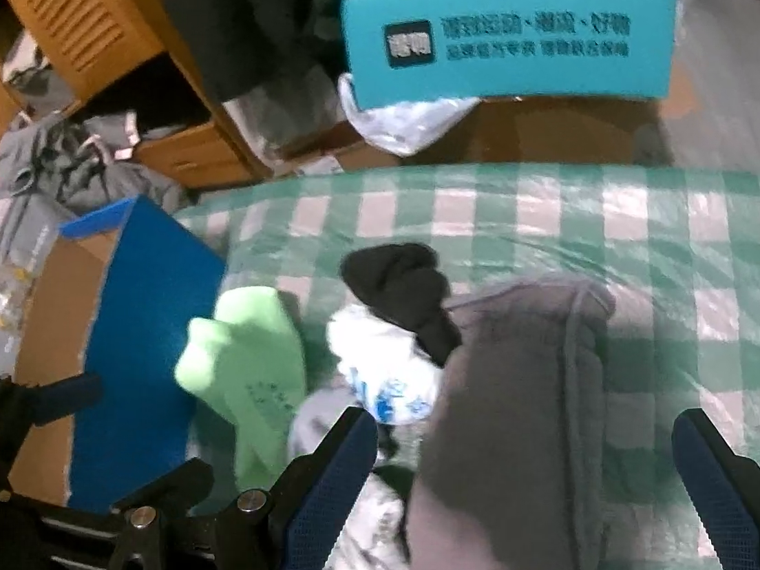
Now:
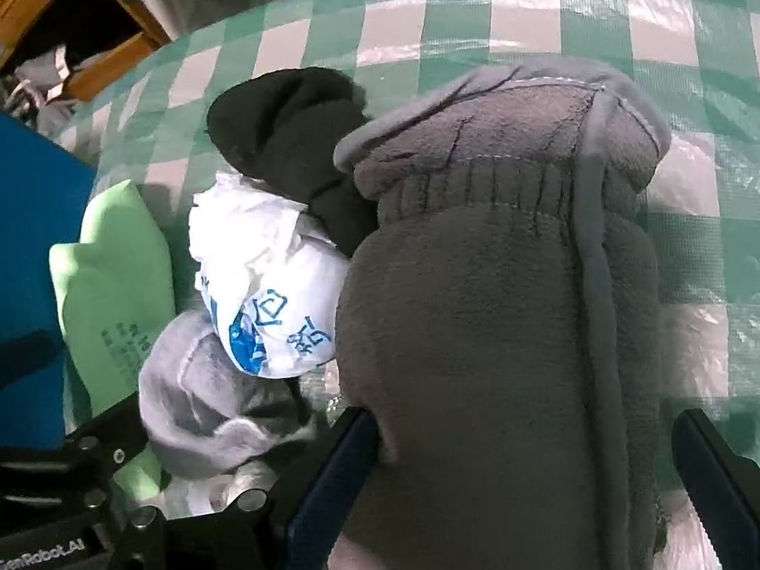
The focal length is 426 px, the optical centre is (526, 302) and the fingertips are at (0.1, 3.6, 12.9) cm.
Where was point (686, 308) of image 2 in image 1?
[628, 395]
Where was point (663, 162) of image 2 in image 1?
[613, 316]
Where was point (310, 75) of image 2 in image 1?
[410, 250]
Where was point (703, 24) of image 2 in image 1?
[654, 207]
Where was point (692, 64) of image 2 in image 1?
[643, 238]
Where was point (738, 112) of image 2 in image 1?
[672, 269]
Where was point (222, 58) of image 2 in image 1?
[331, 206]
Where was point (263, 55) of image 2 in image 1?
[364, 213]
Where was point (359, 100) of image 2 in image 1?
[435, 261]
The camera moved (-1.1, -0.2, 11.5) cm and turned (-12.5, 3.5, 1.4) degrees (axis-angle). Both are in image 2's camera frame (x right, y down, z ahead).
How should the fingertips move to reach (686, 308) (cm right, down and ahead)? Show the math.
In image 1: (628, 395)
Lens distortion: small
Corrected for the turn = (628, 395) rotated by (12.5, -3.5, -1.4) degrees = (600, 298)
Shift in x = 600 - 686 = -86 px
Pixels from centre = 600 - 526 = 74 px
Depth = (focal length * move right - pixels from centre * move ahead) / shift = (426 * (-1.1) - 74 * 11.5) / (-86) = (-468.6 - 851) / (-86) = -1319.6 / (-86) = 15.3 cm
Right of the camera ≈ 6.1 cm
Down from the camera ≈ 0.2 cm
Offset = (right, down, depth) - fingertips = (6.1, 0.2, 15.3) - (0.1, 3.6, 12.9) = (6.0, -3.4, 2.4) cm
Between the fingers? no
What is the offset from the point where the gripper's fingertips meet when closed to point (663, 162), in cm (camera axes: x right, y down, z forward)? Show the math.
In image 1: (613, 316)
Lens distortion: too large to triangulate
Depth ≈ 15.3 cm
Right of the camera ≈ 5.3 cm
Down from the camera ≈ -5.4 cm
Offset = (right, down, depth) - fingertips = (5.3, -5.4, 15.3) - (0.1, 3.6, 12.9) = (5.2, -9.0, 2.4) cm
Between the fingers? no
